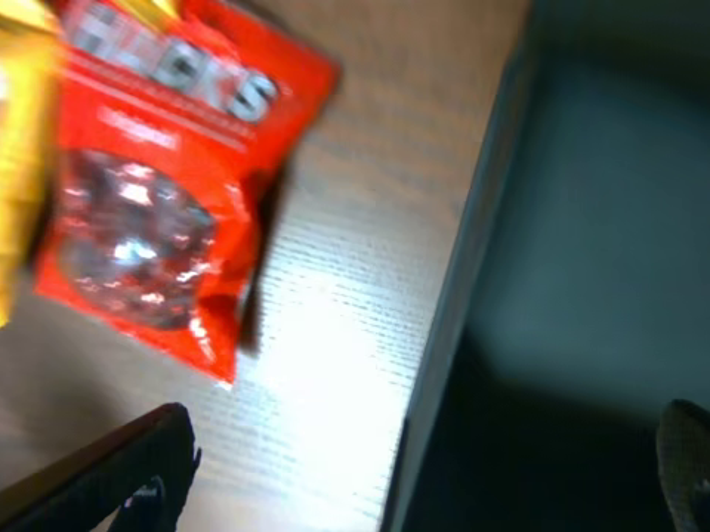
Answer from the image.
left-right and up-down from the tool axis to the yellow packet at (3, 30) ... 0.176 m to the left, 0.077 m up
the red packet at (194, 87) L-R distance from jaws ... 0.093 m to the left
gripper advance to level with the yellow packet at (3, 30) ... 0.151 m
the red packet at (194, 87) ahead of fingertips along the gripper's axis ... 0.136 m
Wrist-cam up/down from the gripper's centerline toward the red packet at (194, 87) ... up
